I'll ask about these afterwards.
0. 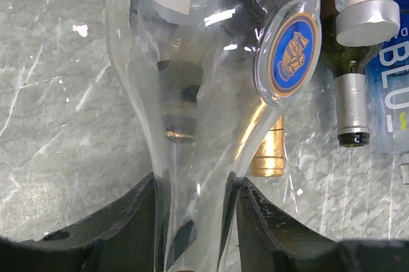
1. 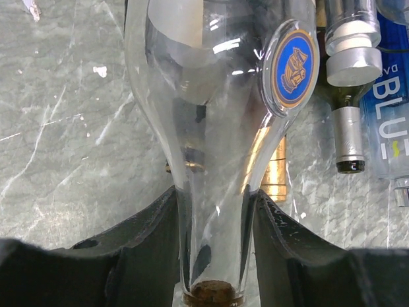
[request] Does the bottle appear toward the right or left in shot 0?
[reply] right
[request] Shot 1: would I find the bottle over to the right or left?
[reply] right
